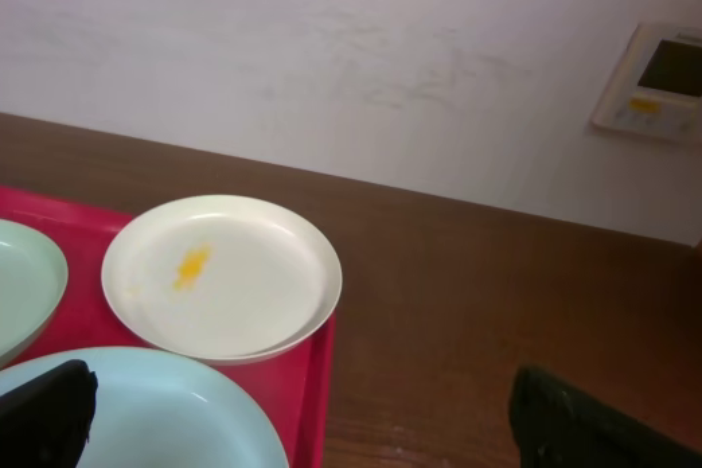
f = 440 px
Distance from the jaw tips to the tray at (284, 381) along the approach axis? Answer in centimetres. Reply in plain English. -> Looks like 15.2 cm.
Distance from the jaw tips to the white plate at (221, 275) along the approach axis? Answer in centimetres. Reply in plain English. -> Looks like 24.3 cm.
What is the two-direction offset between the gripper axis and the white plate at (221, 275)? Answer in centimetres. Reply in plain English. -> Move the gripper 6.8 cm left and 11.9 cm down.
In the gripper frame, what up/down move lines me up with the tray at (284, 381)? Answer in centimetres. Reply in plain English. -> In the gripper's frame, the vertical correction needed to align with the tray at (284, 381) is 14.7 cm down.
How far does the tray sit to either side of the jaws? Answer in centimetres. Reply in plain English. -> It comes to 1.2 cm left.
